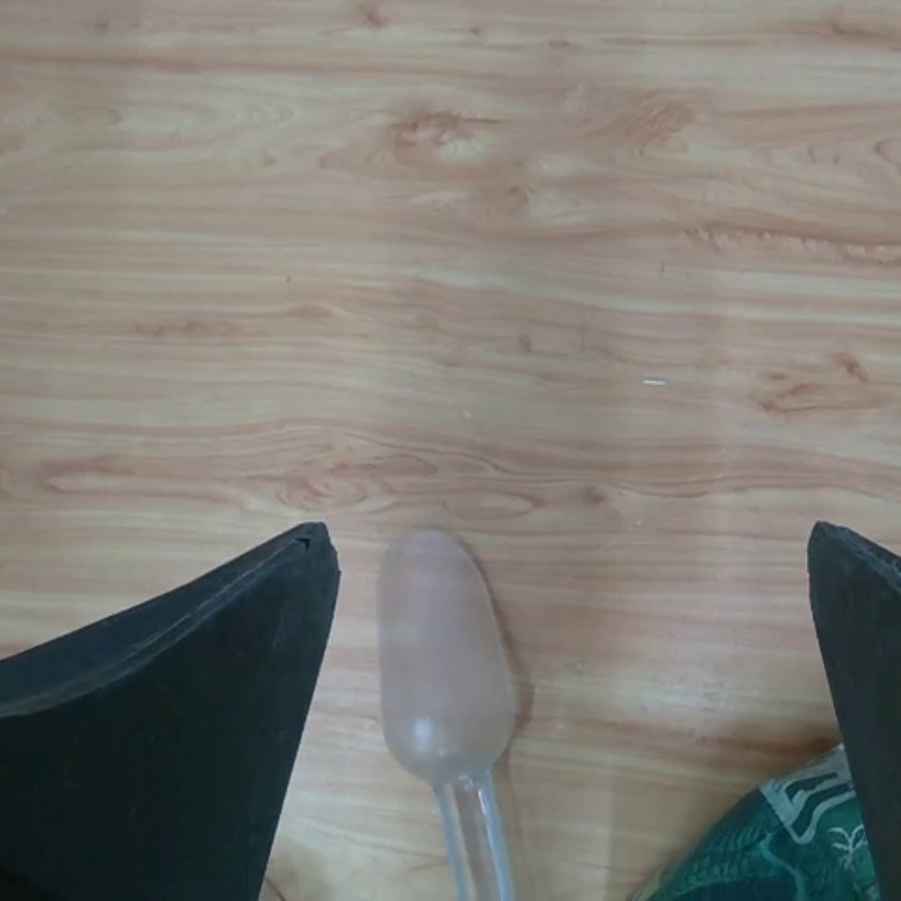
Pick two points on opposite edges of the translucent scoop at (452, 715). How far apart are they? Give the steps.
Actual size: about 6.2 cm
Edges: (384, 719), (515, 712)
Size in pixels = sqrt((515 - 384)^2 + (719 - 712)^2) = 131 px
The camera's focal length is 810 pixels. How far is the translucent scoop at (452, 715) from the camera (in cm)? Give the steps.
Distance = focal length * actual size / size in pixels = 810 * 6.2 / 131 = 38.3 cm
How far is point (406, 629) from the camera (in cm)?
39.6
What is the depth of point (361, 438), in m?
0.409
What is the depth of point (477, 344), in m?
0.409
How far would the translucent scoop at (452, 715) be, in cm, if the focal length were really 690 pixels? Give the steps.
Distance = focal length * actual size / size in pixels = 690 * 6.2 / 131 = 32.7 cm
